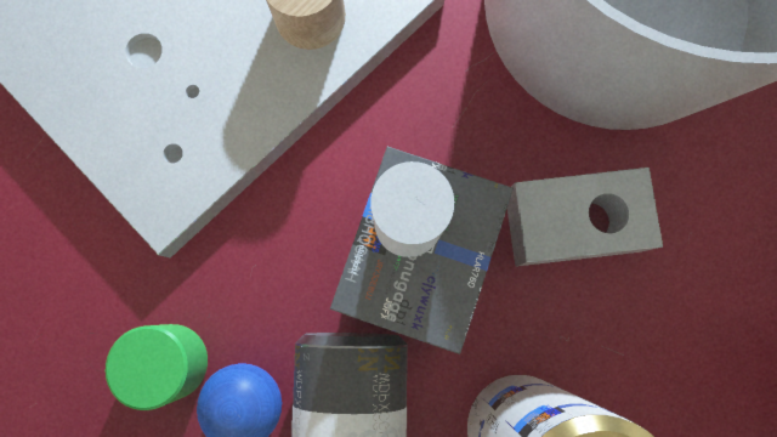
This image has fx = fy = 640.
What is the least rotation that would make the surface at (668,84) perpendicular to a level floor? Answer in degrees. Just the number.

6

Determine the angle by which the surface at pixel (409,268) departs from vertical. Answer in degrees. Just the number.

90

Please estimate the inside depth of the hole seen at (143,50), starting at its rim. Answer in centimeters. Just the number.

0.6

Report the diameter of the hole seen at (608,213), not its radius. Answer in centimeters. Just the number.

2.0

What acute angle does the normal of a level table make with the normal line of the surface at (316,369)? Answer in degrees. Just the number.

32

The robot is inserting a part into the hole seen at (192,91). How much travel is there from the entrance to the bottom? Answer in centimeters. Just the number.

0.5

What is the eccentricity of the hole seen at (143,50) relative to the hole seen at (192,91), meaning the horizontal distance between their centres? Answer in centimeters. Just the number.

3.5

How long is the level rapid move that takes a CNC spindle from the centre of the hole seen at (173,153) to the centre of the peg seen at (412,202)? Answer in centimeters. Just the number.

12.6

